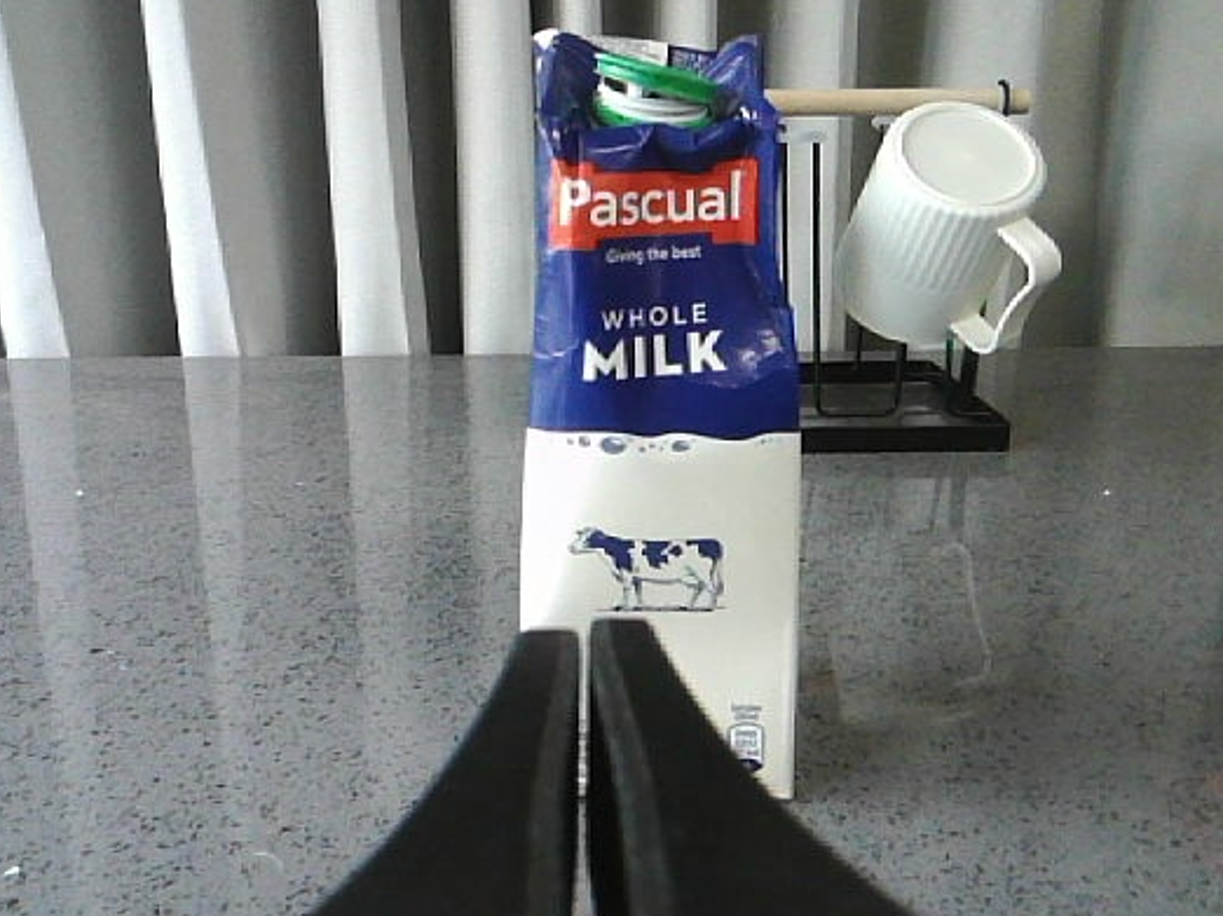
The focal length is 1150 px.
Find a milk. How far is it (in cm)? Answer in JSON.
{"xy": [661, 418], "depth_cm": 27.4}
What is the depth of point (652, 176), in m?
0.265
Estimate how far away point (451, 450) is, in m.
0.586
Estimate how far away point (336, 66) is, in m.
0.717
